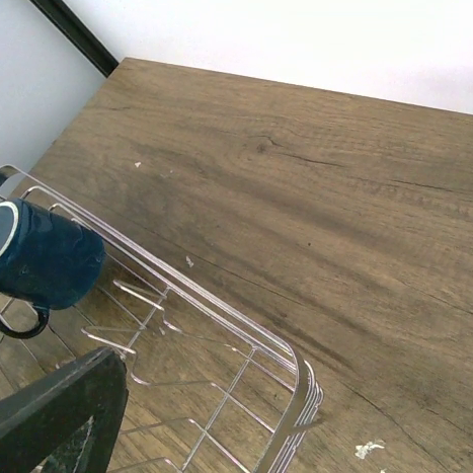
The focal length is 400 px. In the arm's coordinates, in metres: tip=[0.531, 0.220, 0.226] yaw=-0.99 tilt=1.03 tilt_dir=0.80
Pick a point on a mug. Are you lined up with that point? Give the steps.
Mug: pixel (38, 257)
Going straight down, the gripper lands at: (406, 436)
Gap right in the image ≈ -0.295 m
Gap up in the image ≈ 0.140 m
Image right, in the arm's axes = (cos(yaw), sin(yaw)) = (cos(-0.99), sin(-0.99)) = (0.549, -0.836)
Image up, in the arm's axes = (-sin(yaw), cos(yaw)) = (0.836, 0.549)
Move = gap right × image right + gap up × image up = -0.295 × (0.549, -0.836) + 0.140 × (0.836, 0.549) = (-0.045, 0.323) m
Goal = tip + move = (0.531, 0.220) + (-0.045, 0.323) = (0.486, 0.543) m
Distance to move = √((-0.045)² + 0.323²) = 0.326 m
Lined up (within 0.02 m)? 0.326 ≥ 0.02, so no
